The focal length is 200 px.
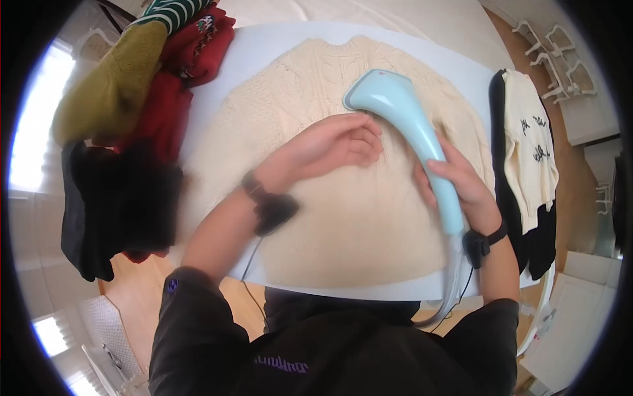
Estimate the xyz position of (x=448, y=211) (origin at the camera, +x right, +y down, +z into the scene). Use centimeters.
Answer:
(19.6, 1.3, 25.9)

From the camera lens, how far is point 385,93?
272mm

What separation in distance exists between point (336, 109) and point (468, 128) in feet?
0.89

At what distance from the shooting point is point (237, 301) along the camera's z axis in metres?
1.02

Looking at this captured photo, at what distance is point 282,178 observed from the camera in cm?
27.9

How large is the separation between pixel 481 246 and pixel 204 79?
2.051 ft

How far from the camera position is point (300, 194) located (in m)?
0.32

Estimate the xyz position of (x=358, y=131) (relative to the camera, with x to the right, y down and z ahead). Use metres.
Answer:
(0.064, -0.115, 0.308)

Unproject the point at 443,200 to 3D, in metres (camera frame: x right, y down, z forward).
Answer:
(0.184, -0.004, 0.258)

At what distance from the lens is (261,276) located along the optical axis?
0.33m

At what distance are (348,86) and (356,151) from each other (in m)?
0.13

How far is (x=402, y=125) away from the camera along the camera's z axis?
0.871 ft

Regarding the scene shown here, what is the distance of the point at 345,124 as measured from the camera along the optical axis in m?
0.26

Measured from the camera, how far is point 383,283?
0.32 m

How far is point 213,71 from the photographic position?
0.33m

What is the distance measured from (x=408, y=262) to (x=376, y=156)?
0.19 meters
